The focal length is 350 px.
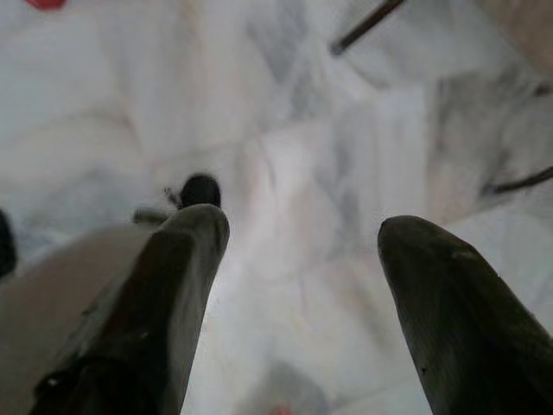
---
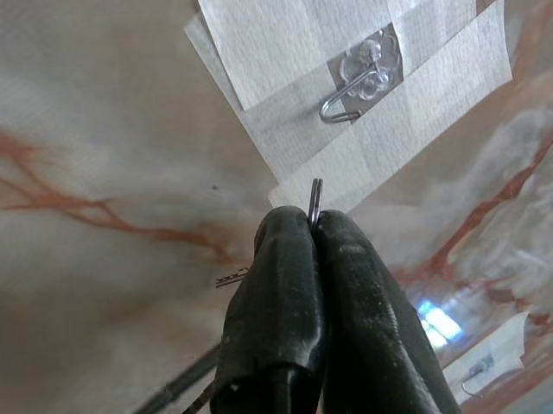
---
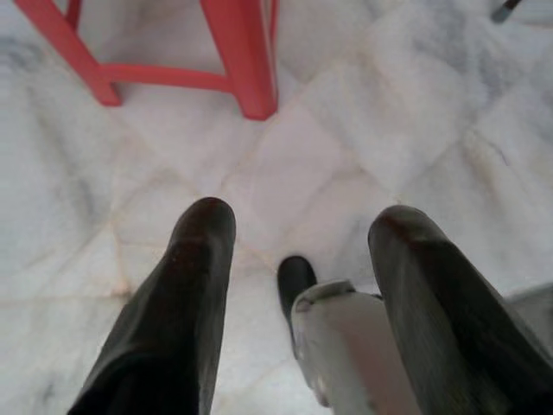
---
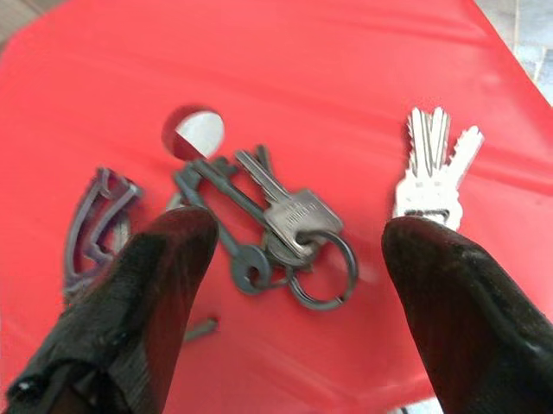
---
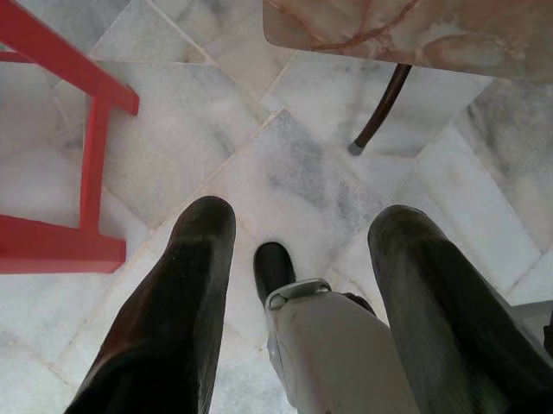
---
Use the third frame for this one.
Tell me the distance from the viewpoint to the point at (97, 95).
60.8 centimetres.
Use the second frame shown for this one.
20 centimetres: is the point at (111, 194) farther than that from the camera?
No.
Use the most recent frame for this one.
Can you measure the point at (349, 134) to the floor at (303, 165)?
11.0 centimetres.
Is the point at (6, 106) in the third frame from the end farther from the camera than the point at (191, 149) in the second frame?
Yes.
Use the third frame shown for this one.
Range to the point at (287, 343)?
63.5 centimetres.
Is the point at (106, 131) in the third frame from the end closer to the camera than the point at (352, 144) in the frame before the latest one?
No.
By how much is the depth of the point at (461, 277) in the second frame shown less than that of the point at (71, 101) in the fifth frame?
42.7 centimetres.
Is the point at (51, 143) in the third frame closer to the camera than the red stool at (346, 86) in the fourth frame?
No.
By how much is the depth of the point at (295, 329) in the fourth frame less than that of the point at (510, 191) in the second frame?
6.9 centimetres.
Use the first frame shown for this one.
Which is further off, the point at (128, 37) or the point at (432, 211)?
The point at (432, 211).
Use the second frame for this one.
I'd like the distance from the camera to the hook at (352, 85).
12.0 centimetres.
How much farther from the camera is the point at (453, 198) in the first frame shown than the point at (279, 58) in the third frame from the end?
13.8 centimetres.
